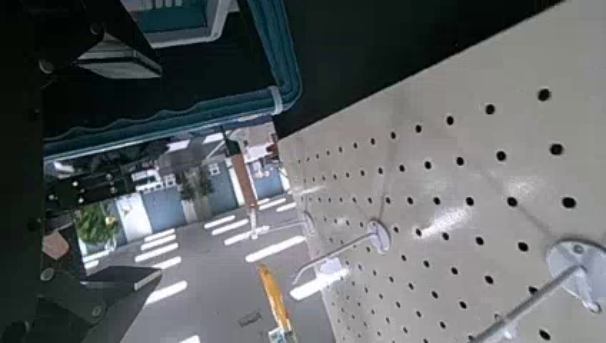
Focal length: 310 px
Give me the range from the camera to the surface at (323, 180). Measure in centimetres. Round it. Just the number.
40

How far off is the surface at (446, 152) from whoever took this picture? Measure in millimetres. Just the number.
219

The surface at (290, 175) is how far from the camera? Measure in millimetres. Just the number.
488

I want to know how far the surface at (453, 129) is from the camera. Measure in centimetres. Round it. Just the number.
21

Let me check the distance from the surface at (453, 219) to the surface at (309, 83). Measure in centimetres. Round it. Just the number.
26

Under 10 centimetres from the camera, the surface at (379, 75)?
Nope.

